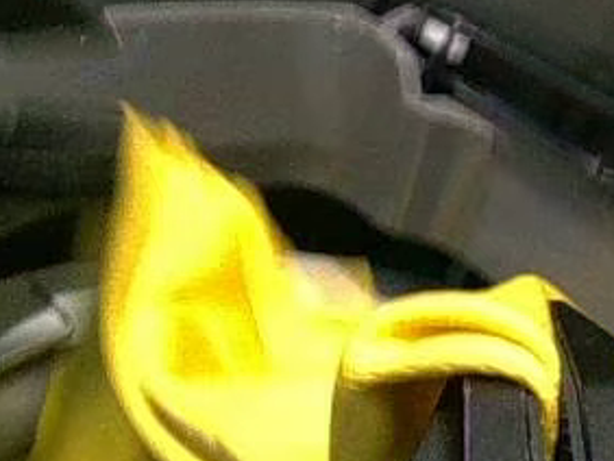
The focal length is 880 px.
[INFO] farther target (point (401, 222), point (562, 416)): Point (401, 222)
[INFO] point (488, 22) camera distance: 42.5 cm
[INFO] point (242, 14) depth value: 39.1 cm
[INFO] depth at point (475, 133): 39.3 cm
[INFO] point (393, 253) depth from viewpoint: 43.5 cm
